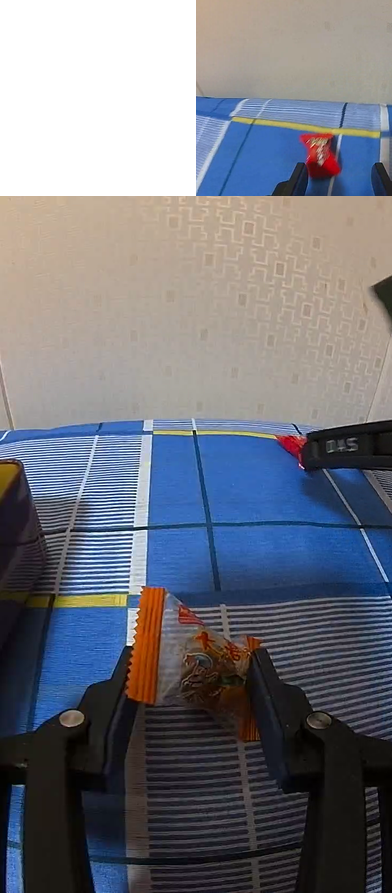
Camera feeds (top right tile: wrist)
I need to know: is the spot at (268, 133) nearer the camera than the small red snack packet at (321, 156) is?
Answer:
no
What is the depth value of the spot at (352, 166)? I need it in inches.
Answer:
5 in
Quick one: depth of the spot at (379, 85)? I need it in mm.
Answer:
190 mm
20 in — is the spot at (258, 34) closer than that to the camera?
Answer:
yes
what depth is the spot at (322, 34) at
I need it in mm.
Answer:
176 mm
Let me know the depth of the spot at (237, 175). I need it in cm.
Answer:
15 cm
